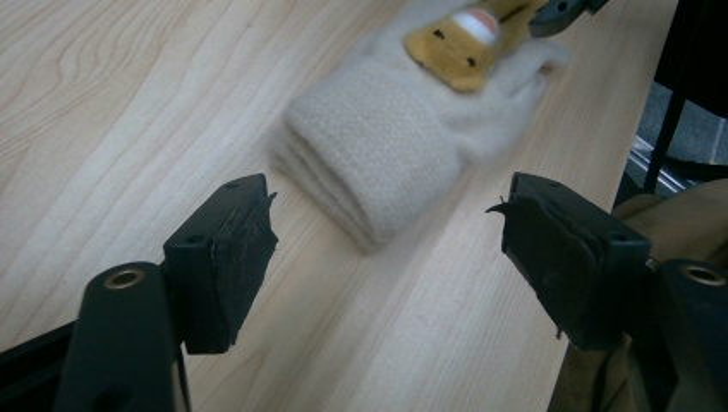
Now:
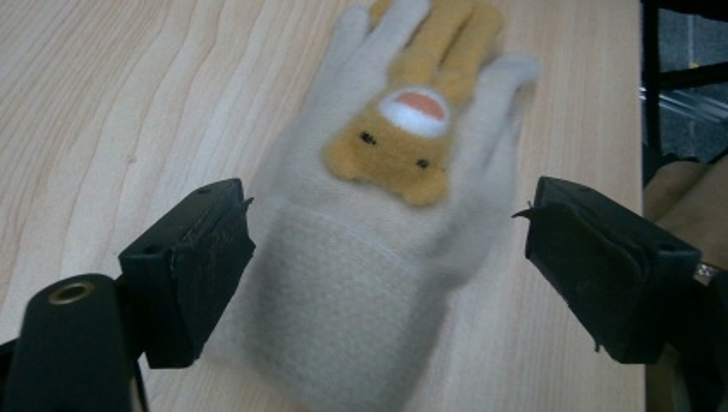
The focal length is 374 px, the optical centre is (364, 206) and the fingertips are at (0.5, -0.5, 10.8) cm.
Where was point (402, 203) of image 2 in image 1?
[448, 87]
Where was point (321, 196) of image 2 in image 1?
[397, 63]
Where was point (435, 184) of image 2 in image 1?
[475, 81]
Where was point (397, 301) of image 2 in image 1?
[428, 144]
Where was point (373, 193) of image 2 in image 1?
[431, 74]
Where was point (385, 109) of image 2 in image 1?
[457, 16]
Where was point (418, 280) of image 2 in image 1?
[445, 140]
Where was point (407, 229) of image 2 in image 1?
[448, 104]
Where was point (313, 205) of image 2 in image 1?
[390, 66]
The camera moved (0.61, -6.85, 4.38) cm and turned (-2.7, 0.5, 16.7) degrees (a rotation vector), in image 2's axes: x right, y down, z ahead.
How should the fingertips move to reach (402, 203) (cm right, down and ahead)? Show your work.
In image 1: (448, 87)
Lens distortion: small
Corrected for the turn = (448, 87) rotated by (2.7, -0.5, -16.7) degrees = (405, 49)
Shift in y = 49 − 203 = -154 px
Pixels from centre = 49 − 206 = -157 px
Depth = (focal length × move down − pixels from centre × move ahead) ÷ shift = (374 × (-6.85) − (-157) × 4.38) ÷ (-154) = (-2561.9 − (-687.66)) ÷ (-154) = -1874.24 ÷ (-154) = 12.2 cm
Right of the camera = (x − centre x) × depth ÷ focal length = (402 − 364) × 12.2 ÷ 374 = 1.2 cm
Down from the camera = (y − centre y) × depth ÷ focal length = (203 − 206) × 12.2 ÷ 374 = -0.1 cm
From the fingertips = (right, down, depth) − fingertips = (1.2, -0.1, 12.2) − (0.5, -0.5, 10.8) = (0.7, 0.4, 1.4) cm
Between the fingers? maybe
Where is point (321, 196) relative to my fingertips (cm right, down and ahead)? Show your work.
In image 1: (397, 63)
Lens distortion: small
Corrected for the turn = (397, 63) rotated by (2.7, -0.5, -16.7) degrees = (348, 40)
Shift in y = 40 − 196 = -156 px
Pixels from centre = 40 − 206 = -166 px
Depth = (focal length × move down − pixels from centre × move ahead) ÷ shift = (374 × (-6.85) − (-166) × 4.38) ÷ (-156) = (-2561.9 − (-727.08)) ÷ (-156) = -1834.82 ÷ (-156) = 11.8 cm
Right of the camera = (x − centre x) × depth ÷ focal length = (321 − 364) × 11.8 ÷ 374 = -1.4 cm
Down from the camera = (y − centre y) × depth ÷ focal length = (196 − 206) × 11.8 ÷ 374 = -0.3 cm
From the fingertips = (right, down, depth) − fingertips = (-1.4, -0.3, 11.8) − (0.5, -0.5, 10.8) = (-1.9, 0.2, 1.0) cm
Between the fingers? maybe
